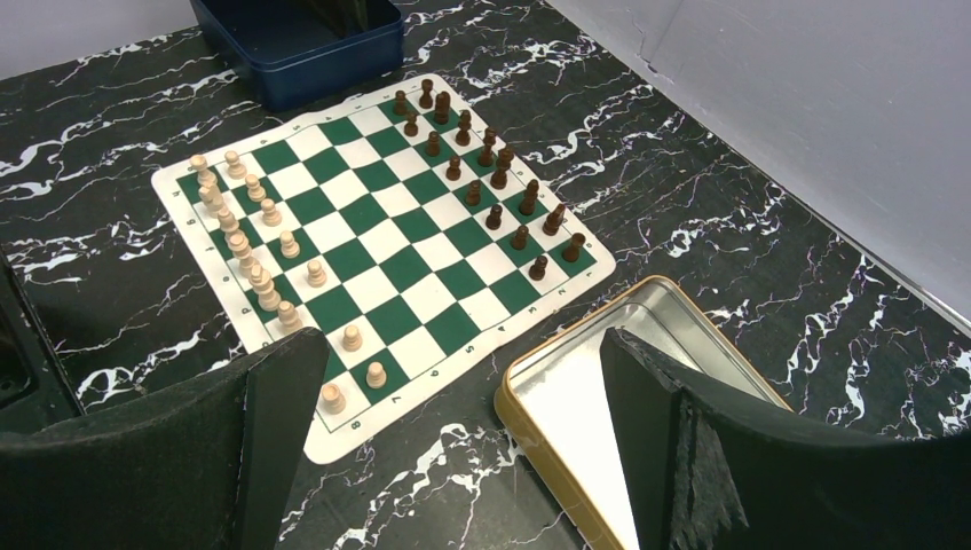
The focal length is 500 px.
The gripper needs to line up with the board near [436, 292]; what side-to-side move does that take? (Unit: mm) Left 35 millimetres
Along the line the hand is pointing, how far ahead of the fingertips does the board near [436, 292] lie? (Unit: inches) 7.9 inches
